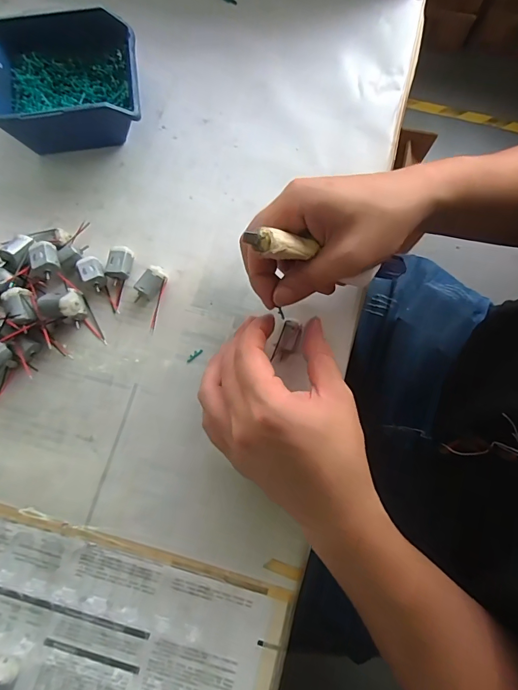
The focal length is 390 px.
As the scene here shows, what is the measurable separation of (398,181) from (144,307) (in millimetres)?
227

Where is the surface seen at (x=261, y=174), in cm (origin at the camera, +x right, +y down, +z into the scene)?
(0.2, -16.3, 35.8)

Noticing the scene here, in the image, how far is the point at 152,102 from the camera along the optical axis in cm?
37.8

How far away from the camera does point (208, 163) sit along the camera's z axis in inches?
14.26

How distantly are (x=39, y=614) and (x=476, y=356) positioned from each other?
41.5 cm

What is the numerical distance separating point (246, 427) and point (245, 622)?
0.498 ft

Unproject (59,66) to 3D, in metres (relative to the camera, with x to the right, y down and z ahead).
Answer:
(-0.186, -0.262, 0.355)

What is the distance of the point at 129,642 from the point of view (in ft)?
0.97

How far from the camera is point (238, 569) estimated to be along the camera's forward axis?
30.2 centimetres

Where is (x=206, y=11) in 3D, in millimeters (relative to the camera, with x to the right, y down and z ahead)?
(-57, -366, 398)

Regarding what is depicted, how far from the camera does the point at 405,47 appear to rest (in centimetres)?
37.3

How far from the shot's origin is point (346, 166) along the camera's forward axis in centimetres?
35.6

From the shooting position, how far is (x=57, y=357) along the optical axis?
0.34 metres

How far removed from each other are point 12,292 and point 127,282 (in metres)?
0.08

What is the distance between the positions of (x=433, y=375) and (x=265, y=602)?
0.927ft

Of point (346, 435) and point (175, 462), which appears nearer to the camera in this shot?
point (346, 435)

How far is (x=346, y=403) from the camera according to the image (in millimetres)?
264

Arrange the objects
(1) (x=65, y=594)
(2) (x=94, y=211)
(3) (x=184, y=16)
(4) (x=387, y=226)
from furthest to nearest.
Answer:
(3) (x=184, y=16)
(2) (x=94, y=211)
(1) (x=65, y=594)
(4) (x=387, y=226)

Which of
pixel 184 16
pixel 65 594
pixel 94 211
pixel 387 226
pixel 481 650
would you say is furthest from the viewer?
pixel 184 16

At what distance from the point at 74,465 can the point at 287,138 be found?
0.34 meters

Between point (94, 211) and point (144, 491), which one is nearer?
point (144, 491)

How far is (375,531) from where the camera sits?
0.25m
